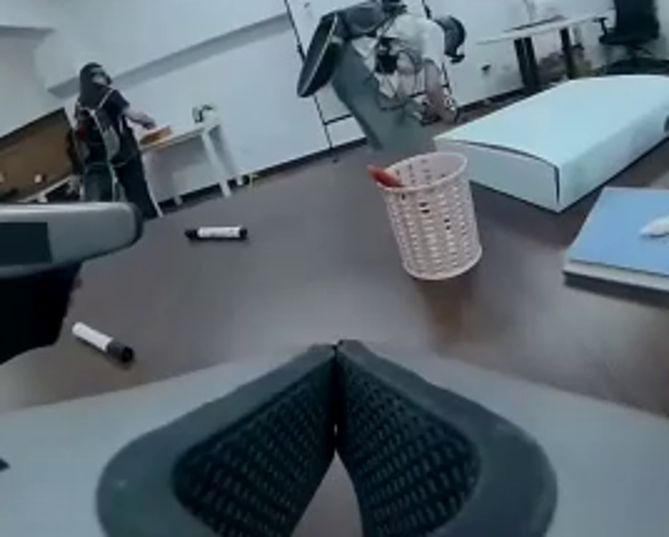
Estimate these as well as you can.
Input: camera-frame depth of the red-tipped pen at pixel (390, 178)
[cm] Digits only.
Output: 33.1
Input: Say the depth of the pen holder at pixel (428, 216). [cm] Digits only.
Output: 32.4
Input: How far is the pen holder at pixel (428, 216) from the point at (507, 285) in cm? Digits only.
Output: 9.4
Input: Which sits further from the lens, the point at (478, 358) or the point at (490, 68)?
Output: point at (490, 68)
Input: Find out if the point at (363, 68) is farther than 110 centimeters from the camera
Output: Yep.
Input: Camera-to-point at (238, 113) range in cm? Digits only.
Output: 330.2
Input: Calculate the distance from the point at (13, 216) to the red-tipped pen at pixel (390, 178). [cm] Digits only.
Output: 28.0
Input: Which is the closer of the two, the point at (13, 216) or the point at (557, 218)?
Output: point at (13, 216)
